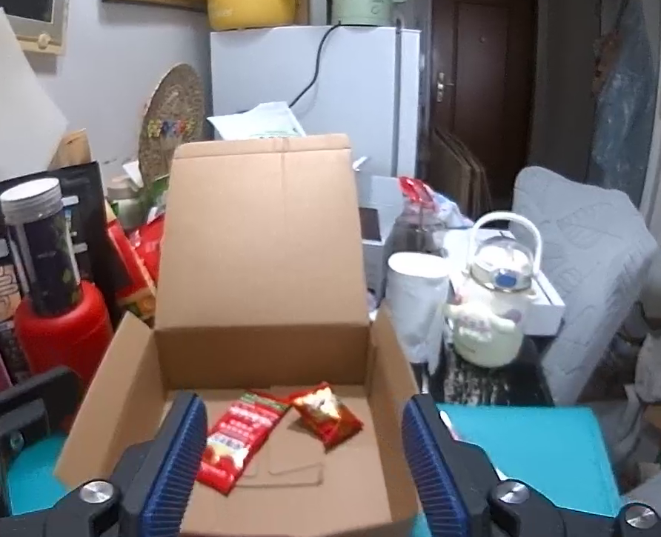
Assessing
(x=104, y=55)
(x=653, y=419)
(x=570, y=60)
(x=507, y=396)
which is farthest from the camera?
(x=570, y=60)

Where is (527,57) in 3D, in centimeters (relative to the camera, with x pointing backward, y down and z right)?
(-328.0, -176.5, 166.3)

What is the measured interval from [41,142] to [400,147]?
30.36 inches

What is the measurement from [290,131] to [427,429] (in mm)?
783

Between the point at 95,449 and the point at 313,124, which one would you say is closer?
the point at 95,449

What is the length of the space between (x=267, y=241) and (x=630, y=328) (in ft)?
5.306

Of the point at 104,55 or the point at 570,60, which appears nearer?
the point at 104,55

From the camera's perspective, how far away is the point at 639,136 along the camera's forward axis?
1596 millimetres

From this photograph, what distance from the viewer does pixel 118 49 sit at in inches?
29.85

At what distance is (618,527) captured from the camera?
0.067 meters

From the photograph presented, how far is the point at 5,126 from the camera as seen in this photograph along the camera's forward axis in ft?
1.596

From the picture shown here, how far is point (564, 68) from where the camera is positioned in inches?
112.73

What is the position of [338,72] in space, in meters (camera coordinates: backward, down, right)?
(-0.982, -0.451, 0.022)

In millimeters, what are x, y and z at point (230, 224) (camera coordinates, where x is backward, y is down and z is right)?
(-506, -50, -113)

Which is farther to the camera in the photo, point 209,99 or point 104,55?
point 209,99

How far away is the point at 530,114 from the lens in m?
3.477

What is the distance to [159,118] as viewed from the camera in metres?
0.683

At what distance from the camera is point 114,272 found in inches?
18.76

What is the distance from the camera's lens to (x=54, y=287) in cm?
35.3

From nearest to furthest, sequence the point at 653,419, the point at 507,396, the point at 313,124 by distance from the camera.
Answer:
the point at 507,396 < the point at 313,124 < the point at 653,419

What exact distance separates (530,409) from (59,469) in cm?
46.1

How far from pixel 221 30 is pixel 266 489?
1000mm

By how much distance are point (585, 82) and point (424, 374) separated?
9.764 feet
